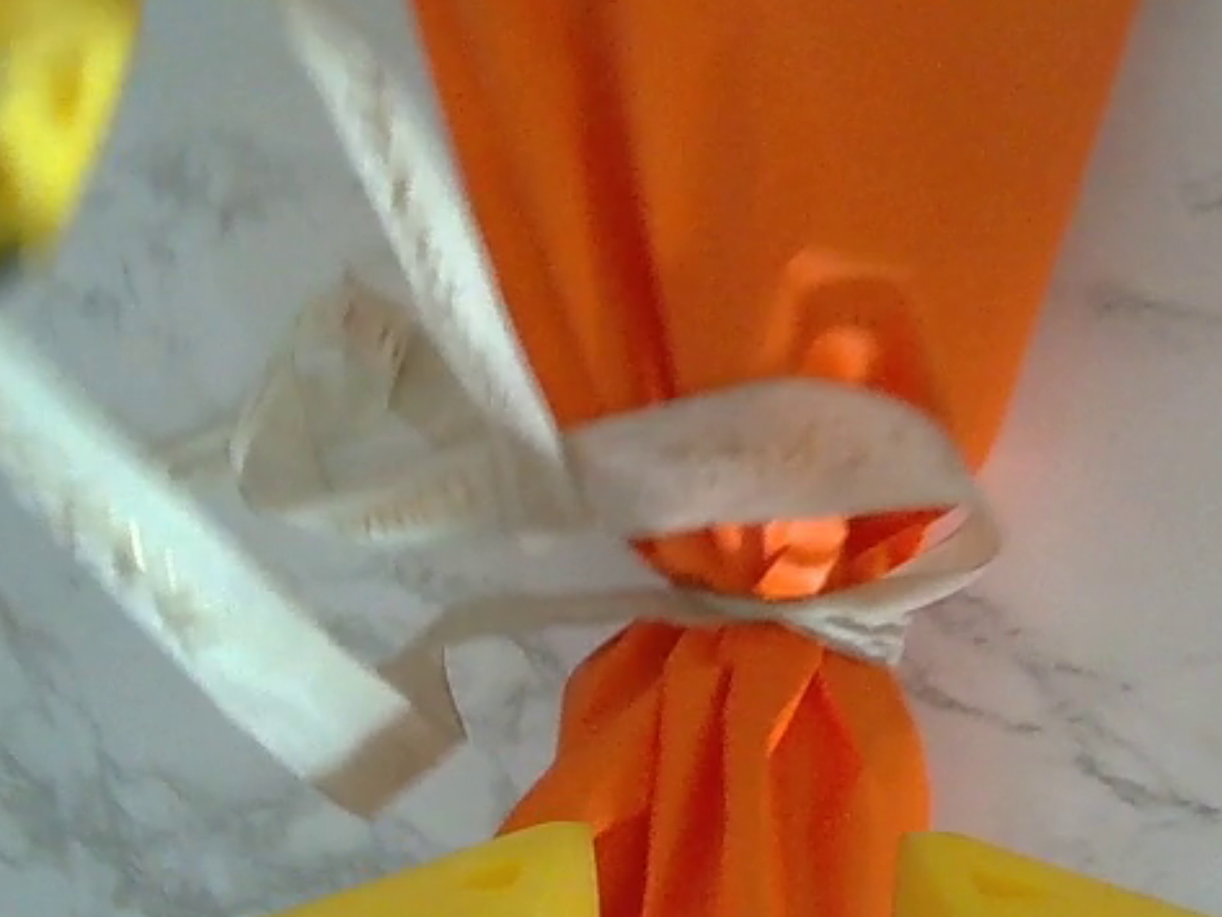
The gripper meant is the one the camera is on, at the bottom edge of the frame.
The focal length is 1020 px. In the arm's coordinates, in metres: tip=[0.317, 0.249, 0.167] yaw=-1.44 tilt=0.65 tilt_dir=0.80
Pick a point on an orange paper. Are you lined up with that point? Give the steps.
Orange paper: pixel (768, 94)
Spot straight below the gripper: (1035, 689)
Gap right in the image ≈ -0.027 m
Gap up in the image ≈ 0.107 m
Image right, in the arm's axes = (cos(yaw), sin(yaw)) = (cos(-1.44), sin(-1.44)) = (0.130, -0.991)
Image up, in the arm's axes = (-sin(yaw), cos(yaw)) = (0.991, 0.130)
Move = gap right × image right + gap up × image up = -0.027 × (0.130, -0.991) + 0.107 × (0.991, 0.130) = (0.103, 0.041) m
New position = tip + move = (0.317, 0.249) + (0.103, 0.041) = (0.420, 0.290) m
Length of the move = √(0.103² + 0.041²) = 0.111 m
Lined up (within 0.02 m)? 0.111 ≥ 0.02, so no
